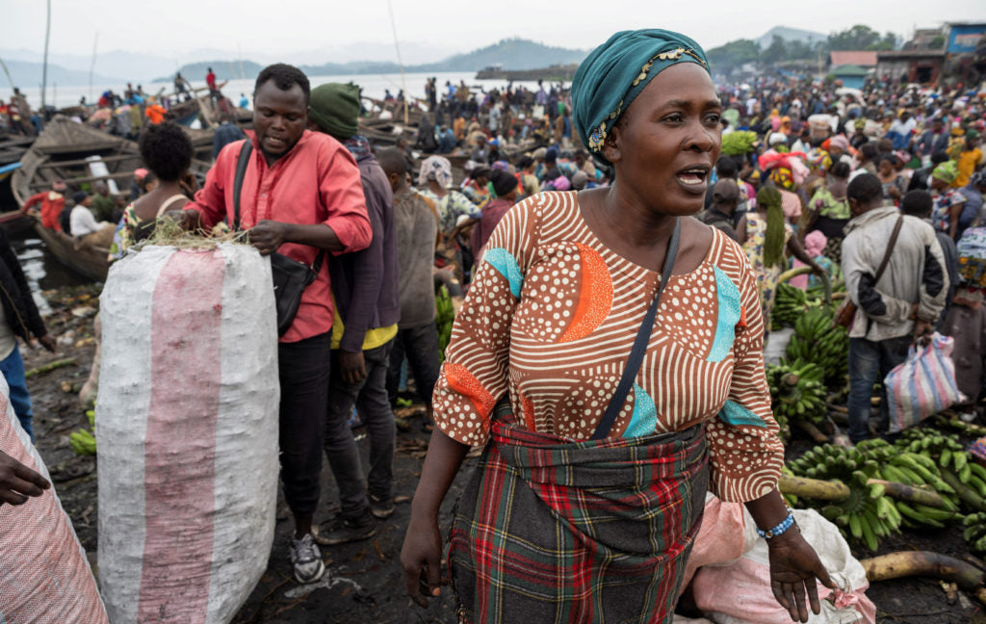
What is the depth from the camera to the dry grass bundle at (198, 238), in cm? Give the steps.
Opposite edges: (129, 247), (249, 243)
Actual span across the line of sight ≈ 40.6 cm
Span in pixels = sqrt((249 - 129)^2 + (247 - 243)^2) = 120 px
Focal length ≈ 570 px
Depth = focal length * actual span / span in pixels = 570 * 40.6 / 120 = 192.8 cm
